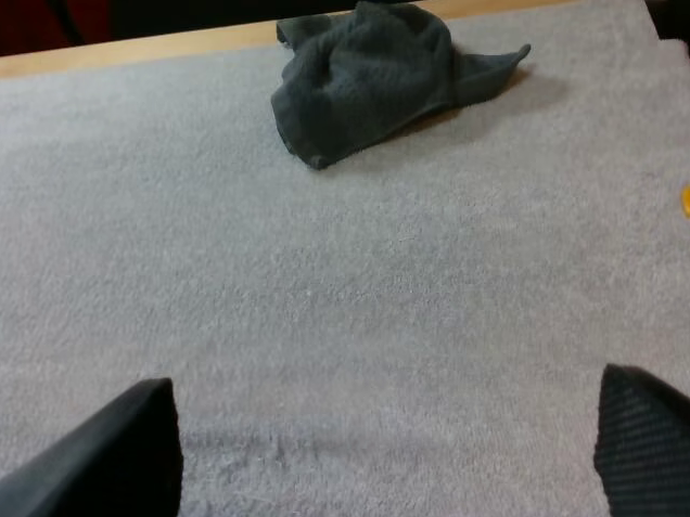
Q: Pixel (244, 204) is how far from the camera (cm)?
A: Roughly 52.8 cm.
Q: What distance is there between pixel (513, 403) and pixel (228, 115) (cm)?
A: ~38.9 cm
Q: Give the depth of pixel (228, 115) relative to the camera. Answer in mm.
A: Estimated at 619 mm.
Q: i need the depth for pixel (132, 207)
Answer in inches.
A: Roughly 21.8 in.
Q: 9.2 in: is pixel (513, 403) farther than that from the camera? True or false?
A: true
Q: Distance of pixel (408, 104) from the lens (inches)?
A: Depth: 21.2 in.
